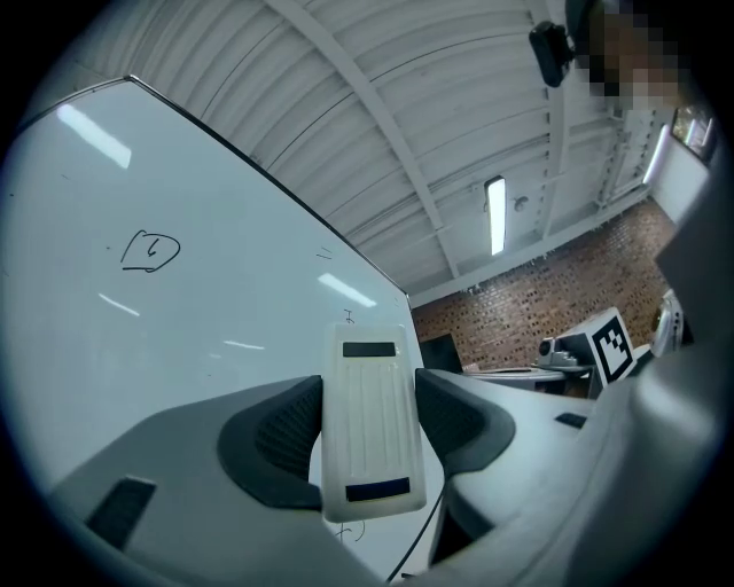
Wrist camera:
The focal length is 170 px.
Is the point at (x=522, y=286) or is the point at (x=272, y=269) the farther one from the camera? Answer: the point at (x=522, y=286)
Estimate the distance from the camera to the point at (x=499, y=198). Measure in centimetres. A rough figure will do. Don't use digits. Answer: one hundred twenty-two centimetres
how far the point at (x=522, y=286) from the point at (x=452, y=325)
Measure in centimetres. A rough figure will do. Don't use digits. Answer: one hundred twenty-seven centimetres
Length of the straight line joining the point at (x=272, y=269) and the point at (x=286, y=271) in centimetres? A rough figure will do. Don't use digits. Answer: three centimetres
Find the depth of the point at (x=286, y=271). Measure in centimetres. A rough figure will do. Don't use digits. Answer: twenty-eight centimetres
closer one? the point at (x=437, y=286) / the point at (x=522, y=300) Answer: the point at (x=522, y=300)
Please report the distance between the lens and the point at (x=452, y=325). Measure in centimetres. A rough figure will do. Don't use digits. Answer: two hundred fifty-seven centimetres
